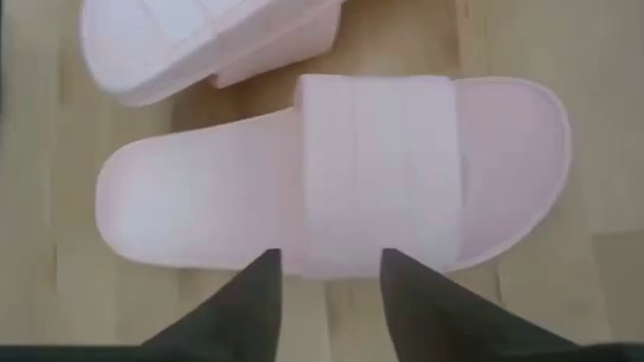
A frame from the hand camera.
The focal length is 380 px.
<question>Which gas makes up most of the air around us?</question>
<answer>Nitrogen</answer>
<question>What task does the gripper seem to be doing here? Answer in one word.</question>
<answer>Grasping</answer>
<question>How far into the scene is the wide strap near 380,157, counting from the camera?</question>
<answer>17.2 cm</answer>
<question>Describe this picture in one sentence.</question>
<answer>Two dark gripper fingers reach toward a pale pink slide sandal on a light wooden surface, with a second matching sandal partly in view at the top.</answer>
